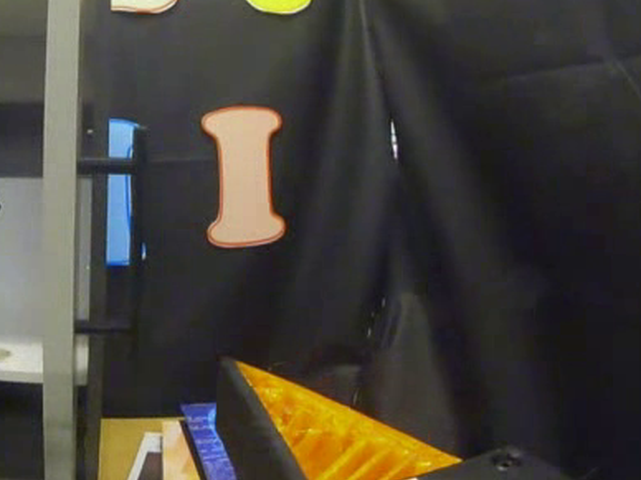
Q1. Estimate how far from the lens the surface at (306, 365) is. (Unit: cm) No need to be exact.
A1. From the lens, the surface at (306, 365) is about 120 centimetres away.

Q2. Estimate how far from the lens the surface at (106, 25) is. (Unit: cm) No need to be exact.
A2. From the lens, the surface at (106, 25) is about 41 centimetres away.

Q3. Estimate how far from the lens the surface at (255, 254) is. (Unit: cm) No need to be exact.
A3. From the lens, the surface at (255, 254) is about 111 centimetres away.

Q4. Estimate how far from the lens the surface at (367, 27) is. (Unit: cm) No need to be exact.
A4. From the lens, the surface at (367, 27) is about 110 centimetres away.

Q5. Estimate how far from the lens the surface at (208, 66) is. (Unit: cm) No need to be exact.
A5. From the lens, the surface at (208, 66) is about 101 centimetres away.

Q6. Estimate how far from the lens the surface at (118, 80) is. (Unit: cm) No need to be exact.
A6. From the lens, the surface at (118, 80) is about 94 centimetres away.

